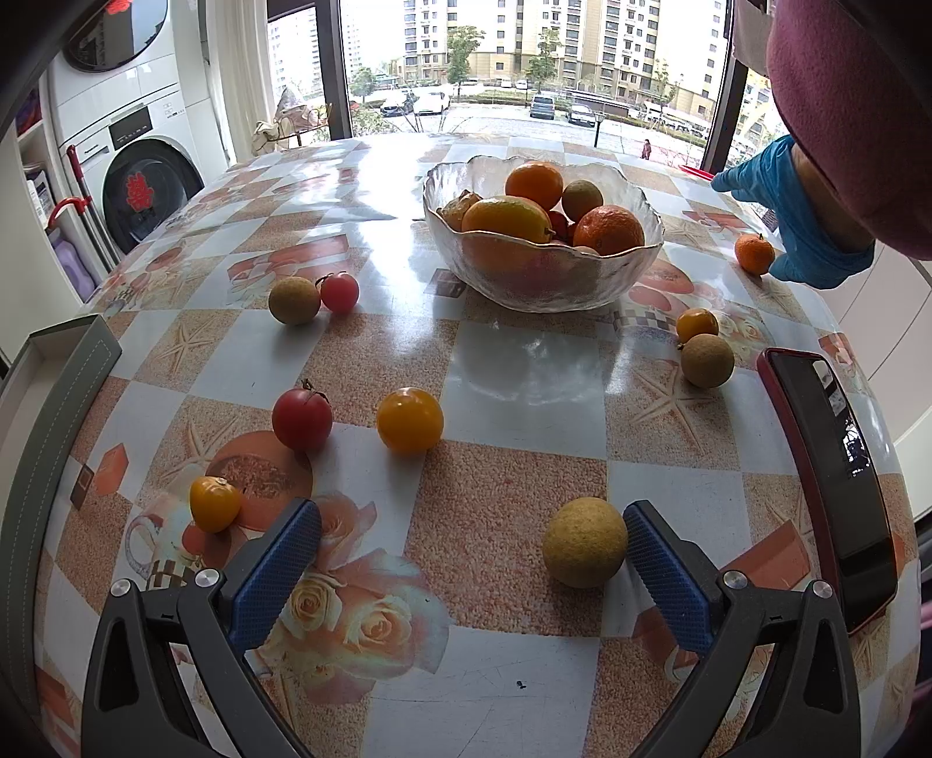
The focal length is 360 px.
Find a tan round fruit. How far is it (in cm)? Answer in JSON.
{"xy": [587, 535], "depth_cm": 8.9}
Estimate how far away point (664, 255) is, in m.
0.216
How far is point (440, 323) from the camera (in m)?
0.168
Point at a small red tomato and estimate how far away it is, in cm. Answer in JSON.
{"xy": [302, 414], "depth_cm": 11.6}
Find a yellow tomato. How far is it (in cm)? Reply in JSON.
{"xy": [409, 417], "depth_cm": 11.6}
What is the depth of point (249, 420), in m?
0.136
